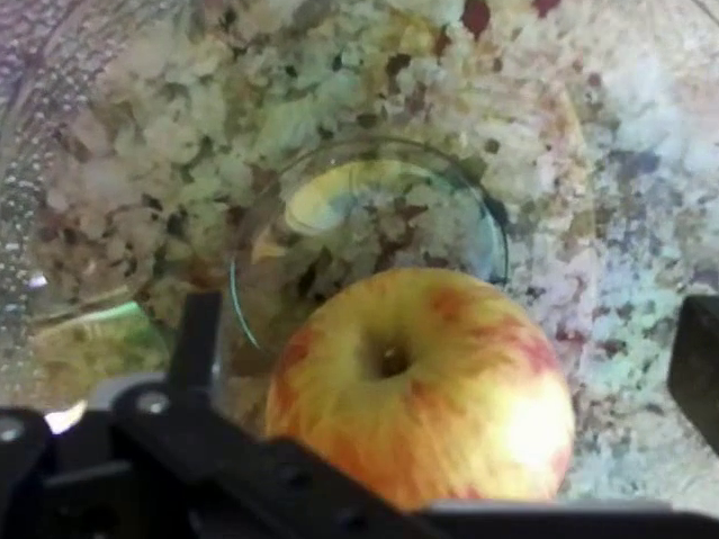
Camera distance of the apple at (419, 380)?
Roughly 21.1 cm
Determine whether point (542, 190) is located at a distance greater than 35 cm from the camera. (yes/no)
No
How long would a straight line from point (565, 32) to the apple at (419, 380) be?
Roughly 11.6 cm
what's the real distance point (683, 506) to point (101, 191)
Roughly 23.9 cm
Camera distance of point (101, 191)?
Roughly 25.0 cm
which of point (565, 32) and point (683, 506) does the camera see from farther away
Point (683, 506)
